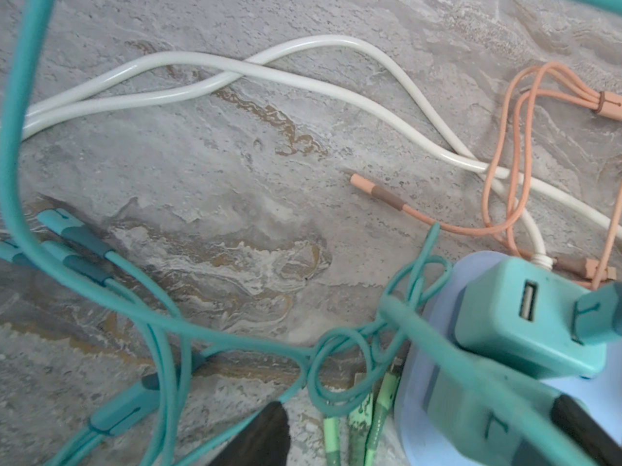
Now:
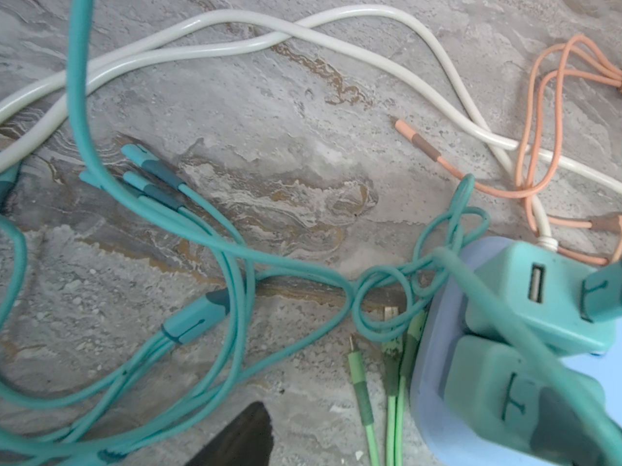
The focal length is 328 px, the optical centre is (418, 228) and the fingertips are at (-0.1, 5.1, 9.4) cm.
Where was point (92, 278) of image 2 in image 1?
[1, 364]
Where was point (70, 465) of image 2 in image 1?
out of view
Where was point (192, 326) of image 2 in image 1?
[125, 416]
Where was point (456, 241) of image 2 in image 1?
[413, 299]
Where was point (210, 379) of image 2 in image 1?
out of view
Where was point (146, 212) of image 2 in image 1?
[70, 282]
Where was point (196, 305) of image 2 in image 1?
[130, 392]
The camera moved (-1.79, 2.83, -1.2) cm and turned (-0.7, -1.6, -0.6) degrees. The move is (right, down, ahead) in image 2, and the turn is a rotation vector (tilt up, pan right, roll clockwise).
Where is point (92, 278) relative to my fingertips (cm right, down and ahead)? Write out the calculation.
Match in image 1: (1, 364)
Lens distortion: small
Corrected for the turn = (1, 364) rotated by (0.7, 1.6, 0.6) degrees = (25, 351)
Parallax in y = 351 - 278 = 73 px
Pixels from centre = 351 - 228 = 123 px
Depth = (focal length * move down - pixels from centre * move ahead) / parallax = (328 * 2.83 - 123 * (-1.2)) / 73 = (928.24 - (-147.6)) / 73 = 1075.84 / 73 = 14.7 cm
Right of the camera ~ -14.6 cm
Down from the camera ~ 2.1 cm
From the fingertips = (right, down, depth) - fingertips = (-14.6, 2.1, 14.7) - (-0.1, 5.1, 9.4) = (-14.5, -3.0, 5.3) cm
Between the fingers? no
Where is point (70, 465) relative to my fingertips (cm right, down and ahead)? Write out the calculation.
Match in image 1: out of view, so can't triangulate
Estimated depth ~ 12.6 cm
Right of the camera ~ -13.4 cm
Down from the camera ~ 8.6 cm
From the fingertips = (right, down, depth) - fingertips = (-13.4, 8.6, 12.6) - (-0.1, 5.1, 9.4) = (-13.3, 3.5, 3.2) cm
Between the fingers? no
